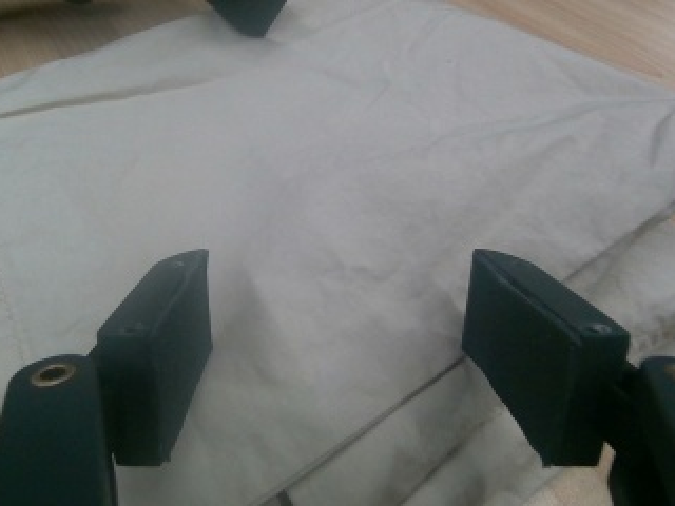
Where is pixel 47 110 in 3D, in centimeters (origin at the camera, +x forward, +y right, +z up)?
(17.4, -11.6, 5.7)

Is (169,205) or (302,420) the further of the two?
(169,205)

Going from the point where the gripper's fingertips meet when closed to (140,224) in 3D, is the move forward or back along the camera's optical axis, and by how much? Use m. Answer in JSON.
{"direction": "forward", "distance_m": 0.019}

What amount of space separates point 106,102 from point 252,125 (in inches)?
2.46

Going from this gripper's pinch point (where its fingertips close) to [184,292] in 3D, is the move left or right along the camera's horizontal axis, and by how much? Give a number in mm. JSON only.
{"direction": "left", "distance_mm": 27}

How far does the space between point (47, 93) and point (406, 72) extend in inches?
5.88

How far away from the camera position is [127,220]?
5.26 inches

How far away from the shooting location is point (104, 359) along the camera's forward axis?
2.53 inches

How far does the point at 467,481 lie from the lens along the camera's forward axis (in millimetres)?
87

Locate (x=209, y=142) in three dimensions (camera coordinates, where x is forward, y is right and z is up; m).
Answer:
(0.166, -0.047, 0.041)

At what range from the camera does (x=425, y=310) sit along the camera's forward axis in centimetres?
10.5

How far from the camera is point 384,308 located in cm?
10.5

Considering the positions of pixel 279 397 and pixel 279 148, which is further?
pixel 279 148

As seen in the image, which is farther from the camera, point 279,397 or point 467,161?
point 467,161

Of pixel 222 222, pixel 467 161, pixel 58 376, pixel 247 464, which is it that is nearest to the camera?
pixel 58 376

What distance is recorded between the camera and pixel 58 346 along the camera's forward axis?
0.315 ft

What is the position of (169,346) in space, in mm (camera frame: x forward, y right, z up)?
(72, -27, -15)

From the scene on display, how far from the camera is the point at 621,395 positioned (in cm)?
6.5

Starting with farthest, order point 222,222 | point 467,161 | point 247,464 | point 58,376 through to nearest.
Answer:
point 467,161
point 222,222
point 247,464
point 58,376

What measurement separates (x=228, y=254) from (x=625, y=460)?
0.09 metres

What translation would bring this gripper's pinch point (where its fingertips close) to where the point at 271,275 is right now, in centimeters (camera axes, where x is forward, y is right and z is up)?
(0.0, -1.6, 0.1)

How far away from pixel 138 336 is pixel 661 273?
115 mm

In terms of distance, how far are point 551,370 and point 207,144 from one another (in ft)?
0.45

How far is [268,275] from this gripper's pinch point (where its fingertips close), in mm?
17

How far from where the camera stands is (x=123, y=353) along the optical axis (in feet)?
0.21

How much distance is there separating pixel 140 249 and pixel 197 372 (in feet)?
0.17

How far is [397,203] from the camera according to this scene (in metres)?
0.14
